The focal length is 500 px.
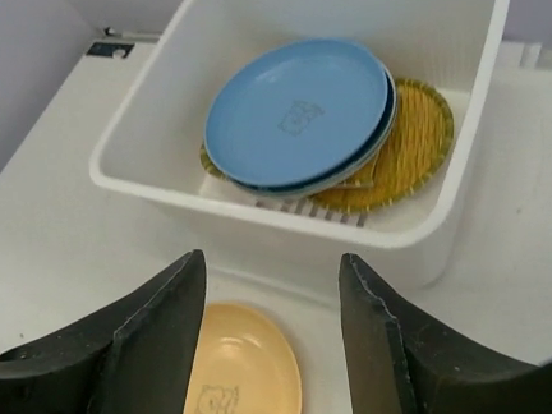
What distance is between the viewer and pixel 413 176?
1.583 ft

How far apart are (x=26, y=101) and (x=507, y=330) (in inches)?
32.80

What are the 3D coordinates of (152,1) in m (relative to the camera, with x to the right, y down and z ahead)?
(-0.199, -0.332, 0.813)

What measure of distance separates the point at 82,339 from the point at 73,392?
2.2 centimetres

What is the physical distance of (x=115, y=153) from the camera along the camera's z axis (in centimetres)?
50.1

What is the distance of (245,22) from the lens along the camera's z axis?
0.584 meters

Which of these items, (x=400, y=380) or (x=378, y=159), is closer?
(x=400, y=380)

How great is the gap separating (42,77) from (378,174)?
0.679 m

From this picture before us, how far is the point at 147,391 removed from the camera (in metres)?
0.091

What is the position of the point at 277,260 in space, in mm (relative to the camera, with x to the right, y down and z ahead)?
(2, 57, 540)

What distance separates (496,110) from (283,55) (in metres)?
0.245

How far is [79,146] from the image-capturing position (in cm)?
79.5

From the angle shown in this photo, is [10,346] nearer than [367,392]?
No

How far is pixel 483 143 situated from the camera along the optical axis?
528 millimetres

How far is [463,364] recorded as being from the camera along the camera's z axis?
68mm

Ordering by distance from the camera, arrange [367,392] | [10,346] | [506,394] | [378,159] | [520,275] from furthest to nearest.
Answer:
[10,346], [378,159], [520,275], [367,392], [506,394]

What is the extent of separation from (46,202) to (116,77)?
0.244 meters

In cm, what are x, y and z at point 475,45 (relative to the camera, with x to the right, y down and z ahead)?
(19.2, -15.5, 47.2)

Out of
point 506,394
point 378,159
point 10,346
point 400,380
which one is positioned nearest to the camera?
point 506,394

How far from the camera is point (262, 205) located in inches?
22.40

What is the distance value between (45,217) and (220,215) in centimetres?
44.1

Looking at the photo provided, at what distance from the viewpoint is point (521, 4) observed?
0.530 metres

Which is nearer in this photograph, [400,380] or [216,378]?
[400,380]
